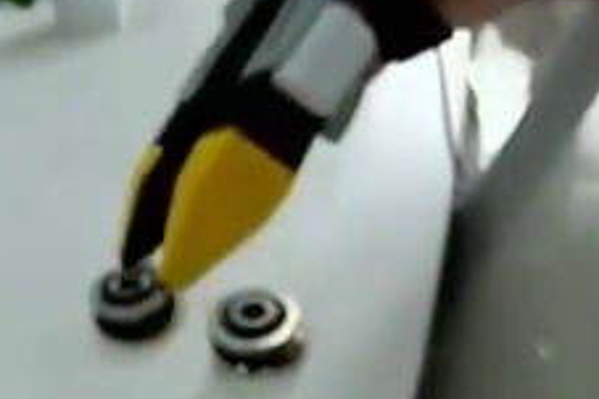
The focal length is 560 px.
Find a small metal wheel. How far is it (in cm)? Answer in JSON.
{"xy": [254, 323], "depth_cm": 24.5}
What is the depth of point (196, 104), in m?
0.210
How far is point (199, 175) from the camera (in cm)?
16.7
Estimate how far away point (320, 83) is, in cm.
16.0
